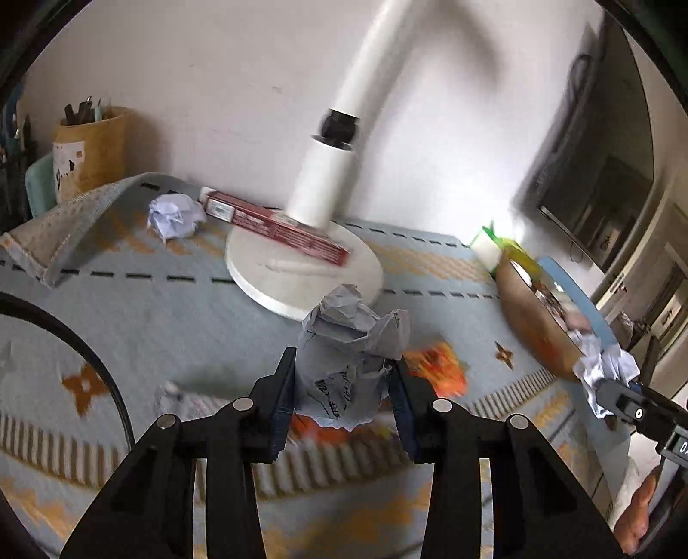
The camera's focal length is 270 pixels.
Please verify whether the lens is less than 29 mm from the point at (275, 441). True or false?
False.

Need to know the nearer one: the point at (211, 403) or the point at (428, 339).
The point at (211, 403).

hey which is further back, the point at (401, 477) or the point at (185, 339)
The point at (185, 339).

